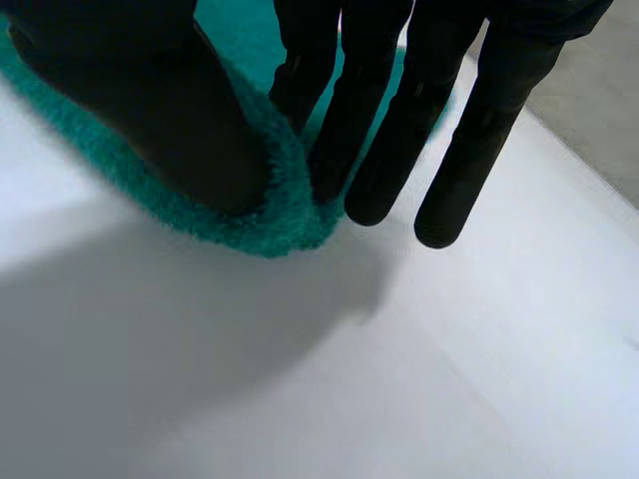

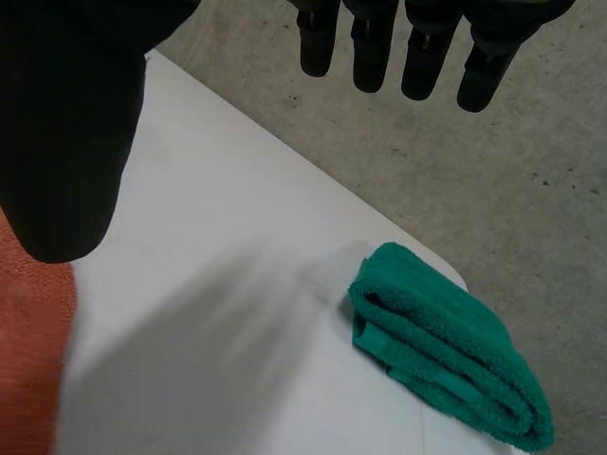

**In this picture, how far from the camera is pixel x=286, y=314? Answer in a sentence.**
Seen from the camera, pixel x=286, y=314 lies at a depth of 293 millimeters.

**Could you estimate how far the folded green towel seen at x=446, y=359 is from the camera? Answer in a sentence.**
The estimated depth of the folded green towel seen at x=446, y=359 from the camera is 288 millimeters.

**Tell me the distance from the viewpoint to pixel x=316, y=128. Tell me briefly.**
Pixel x=316, y=128 is at a depth of 679 millimeters.

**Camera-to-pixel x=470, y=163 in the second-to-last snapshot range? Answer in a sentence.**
Pixel x=470, y=163 in the second-to-last snapshot sits 123 millimeters from the camera.

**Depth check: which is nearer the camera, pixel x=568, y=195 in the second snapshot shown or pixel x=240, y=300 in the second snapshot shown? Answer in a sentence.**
Between pixel x=568, y=195 in the second snapshot shown and pixel x=240, y=300 in the second snapshot shown, the one more in the foreground is pixel x=240, y=300 in the second snapshot shown.

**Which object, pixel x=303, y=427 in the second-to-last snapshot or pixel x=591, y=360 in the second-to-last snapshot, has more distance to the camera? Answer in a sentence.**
In terms of distance to the camera, between pixel x=303, y=427 in the second-to-last snapshot and pixel x=591, y=360 in the second-to-last snapshot the larger belongs to pixel x=591, y=360 in the second-to-last snapshot.

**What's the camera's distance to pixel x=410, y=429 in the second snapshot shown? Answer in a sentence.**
Pixel x=410, y=429 in the second snapshot shown lies at roughly 271 millimeters from the camera.

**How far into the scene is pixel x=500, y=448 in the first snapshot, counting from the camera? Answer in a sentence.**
The z-distance from the camera to pixel x=500, y=448 in the first snapshot is 150 millimeters.

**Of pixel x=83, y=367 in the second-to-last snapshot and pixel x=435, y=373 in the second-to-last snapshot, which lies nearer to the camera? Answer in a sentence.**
In the depth comparison of pixel x=83, y=367 in the second-to-last snapshot and pixel x=435, y=373 in the second-to-last snapshot, the closer one is pixel x=83, y=367 in the second-to-last snapshot.

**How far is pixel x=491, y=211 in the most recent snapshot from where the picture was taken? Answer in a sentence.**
Looking through the camera, pixel x=491, y=211 in the most recent snapshot is about 653 millimeters away.

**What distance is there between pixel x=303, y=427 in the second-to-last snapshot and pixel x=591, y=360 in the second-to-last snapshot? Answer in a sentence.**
The vector from pixel x=303, y=427 in the second-to-last snapshot to pixel x=591, y=360 in the second-to-last snapshot has a length of 192 millimeters.

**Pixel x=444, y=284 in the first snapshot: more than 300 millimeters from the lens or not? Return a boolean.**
False

